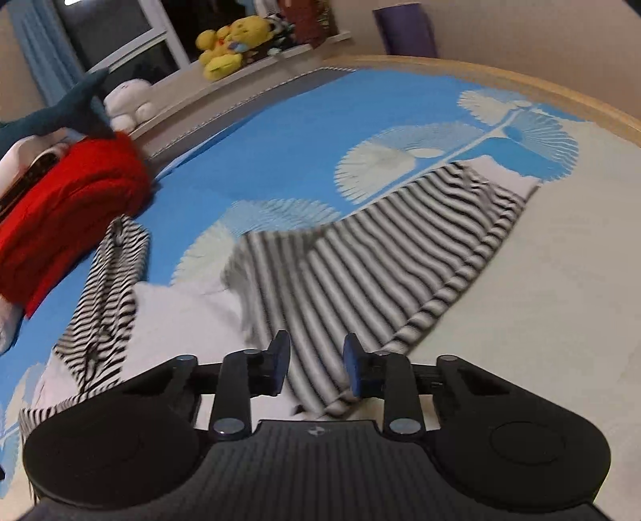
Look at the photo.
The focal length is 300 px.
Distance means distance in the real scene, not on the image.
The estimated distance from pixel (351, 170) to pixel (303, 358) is 11.6 in.
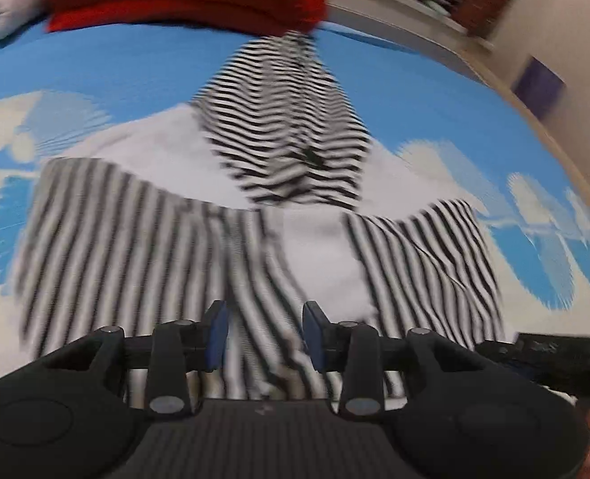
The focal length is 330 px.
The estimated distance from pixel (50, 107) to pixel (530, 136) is 48.4 in.
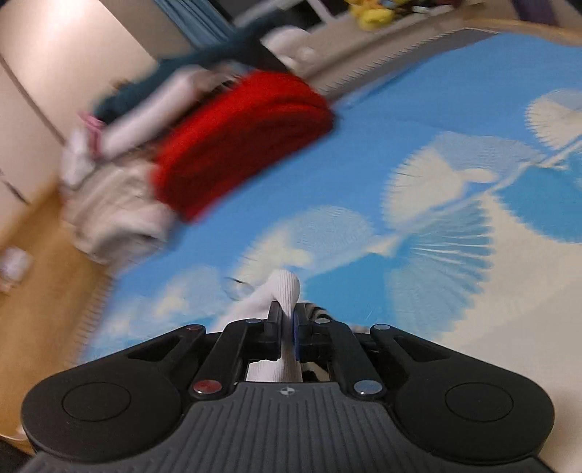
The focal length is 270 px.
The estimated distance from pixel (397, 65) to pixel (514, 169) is 31.6 in.
